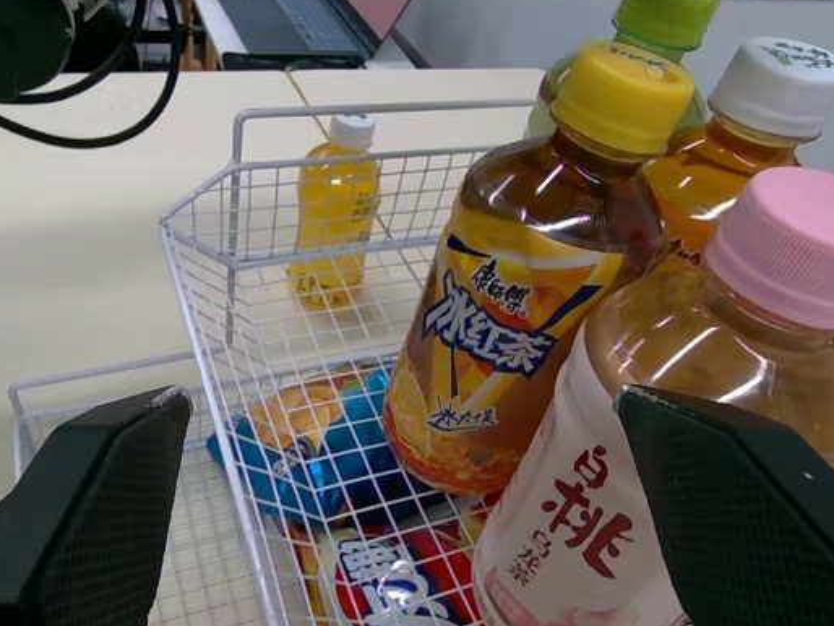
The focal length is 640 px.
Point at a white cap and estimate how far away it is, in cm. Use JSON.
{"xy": [781, 85], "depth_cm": 18.4}
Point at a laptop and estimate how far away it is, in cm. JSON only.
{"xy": [341, 15], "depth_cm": 129.8}
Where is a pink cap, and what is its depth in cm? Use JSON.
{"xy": [795, 245], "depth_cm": 11.8}
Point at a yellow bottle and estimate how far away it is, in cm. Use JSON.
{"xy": [336, 188], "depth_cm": 44.6}
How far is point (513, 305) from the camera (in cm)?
19.5
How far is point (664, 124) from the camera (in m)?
0.169
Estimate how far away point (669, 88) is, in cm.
16.5
